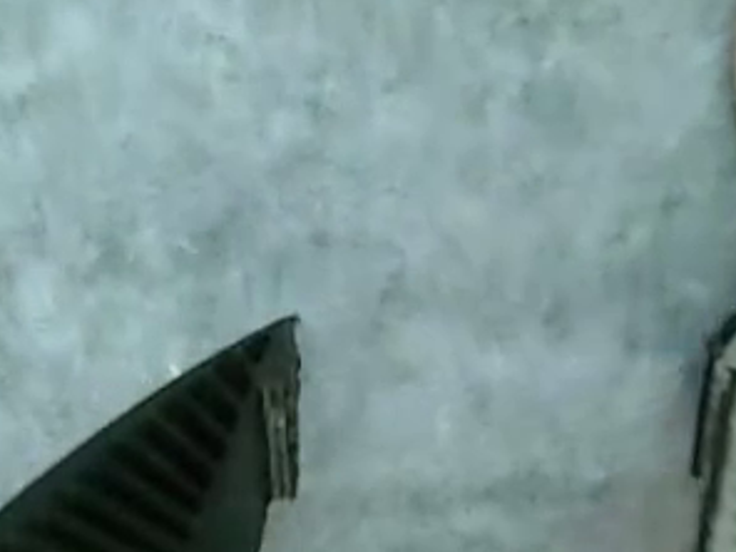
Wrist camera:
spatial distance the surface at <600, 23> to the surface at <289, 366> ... 4.7 cm
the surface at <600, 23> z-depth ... 10.7 cm
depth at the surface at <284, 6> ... 10.7 cm
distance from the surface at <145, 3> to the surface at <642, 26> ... 4.8 cm
